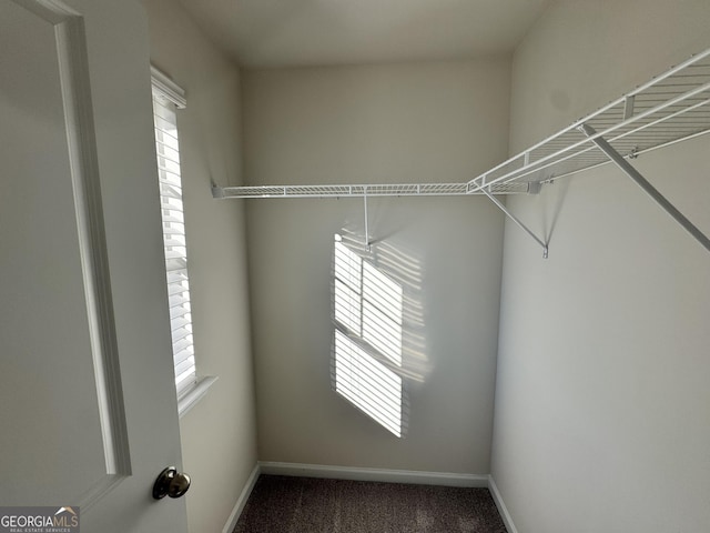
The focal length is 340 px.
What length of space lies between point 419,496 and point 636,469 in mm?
1430

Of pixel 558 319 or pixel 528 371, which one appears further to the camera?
pixel 528 371

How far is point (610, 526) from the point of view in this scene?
1.04 meters

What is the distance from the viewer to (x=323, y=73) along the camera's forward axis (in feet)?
6.19

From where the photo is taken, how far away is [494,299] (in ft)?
6.48

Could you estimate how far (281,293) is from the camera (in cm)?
208

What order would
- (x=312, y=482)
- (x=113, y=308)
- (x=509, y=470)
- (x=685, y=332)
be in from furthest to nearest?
(x=312, y=482) > (x=509, y=470) > (x=685, y=332) > (x=113, y=308)

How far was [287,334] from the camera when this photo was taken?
211 cm

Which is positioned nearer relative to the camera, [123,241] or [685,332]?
[123,241]

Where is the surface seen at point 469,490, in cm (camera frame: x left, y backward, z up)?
(-71, -210, -138)

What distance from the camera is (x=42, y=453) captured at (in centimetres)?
48

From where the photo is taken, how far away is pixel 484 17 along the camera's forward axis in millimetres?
1476

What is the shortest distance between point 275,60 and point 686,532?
233 cm

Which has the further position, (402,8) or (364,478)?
(364,478)

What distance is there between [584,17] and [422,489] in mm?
2441

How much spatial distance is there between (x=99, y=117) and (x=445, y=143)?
1.66 meters

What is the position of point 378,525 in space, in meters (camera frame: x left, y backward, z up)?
(-0.13, -1.86, -1.41)

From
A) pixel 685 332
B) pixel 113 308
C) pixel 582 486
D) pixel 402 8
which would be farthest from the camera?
pixel 402 8

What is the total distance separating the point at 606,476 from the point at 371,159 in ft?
5.49

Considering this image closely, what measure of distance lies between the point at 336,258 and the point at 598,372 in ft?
4.39

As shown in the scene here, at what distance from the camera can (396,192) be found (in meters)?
1.86

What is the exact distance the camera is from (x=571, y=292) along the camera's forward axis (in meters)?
1.25

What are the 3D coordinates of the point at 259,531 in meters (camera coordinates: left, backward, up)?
(0.52, -1.84, -1.43)
